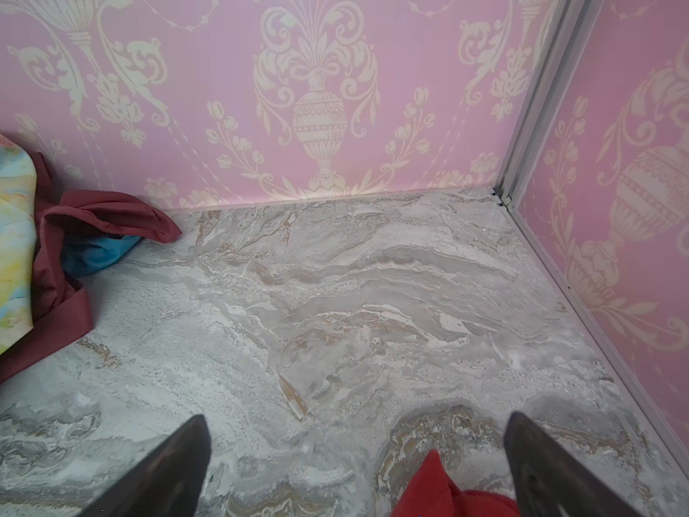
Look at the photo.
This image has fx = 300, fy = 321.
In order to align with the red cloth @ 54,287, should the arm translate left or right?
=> left
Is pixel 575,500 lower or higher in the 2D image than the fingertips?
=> lower
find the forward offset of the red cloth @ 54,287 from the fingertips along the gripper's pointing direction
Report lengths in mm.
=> 227
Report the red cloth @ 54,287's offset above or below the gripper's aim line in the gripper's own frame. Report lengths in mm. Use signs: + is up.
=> -88
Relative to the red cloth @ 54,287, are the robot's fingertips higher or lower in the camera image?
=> lower
